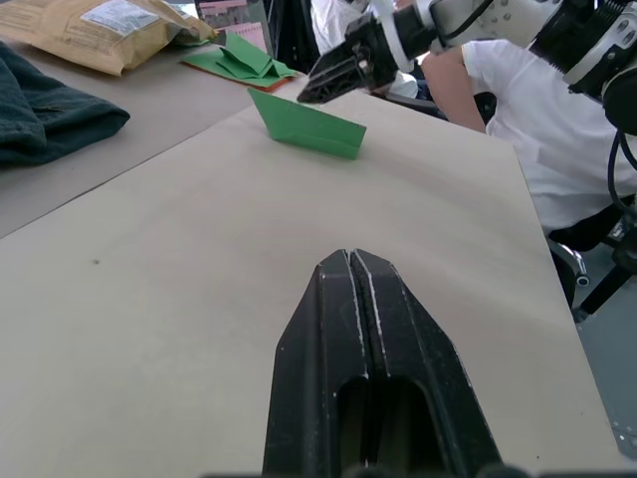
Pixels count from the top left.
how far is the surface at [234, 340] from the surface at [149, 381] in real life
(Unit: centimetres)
About 5.0 cm.
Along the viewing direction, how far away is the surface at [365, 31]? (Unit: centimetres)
About 36.5 cm.
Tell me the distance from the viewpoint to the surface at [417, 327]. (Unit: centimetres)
About 6.6 cm.
